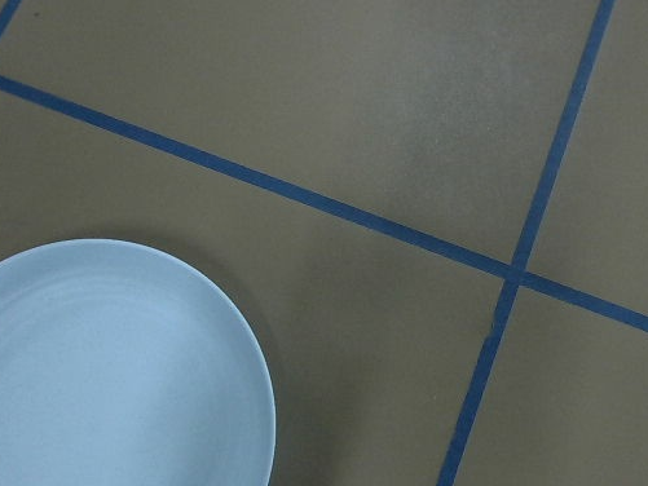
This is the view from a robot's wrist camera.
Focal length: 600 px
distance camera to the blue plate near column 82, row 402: 38.3 cm.
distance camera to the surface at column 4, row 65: 44.2 cm.
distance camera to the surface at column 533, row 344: 38.6 cm.
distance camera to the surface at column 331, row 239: 40.6 cm.
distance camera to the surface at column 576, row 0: 44.5 cm.
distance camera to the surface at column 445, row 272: 39.9 cm.
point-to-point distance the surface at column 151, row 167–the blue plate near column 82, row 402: 16.1 cm.
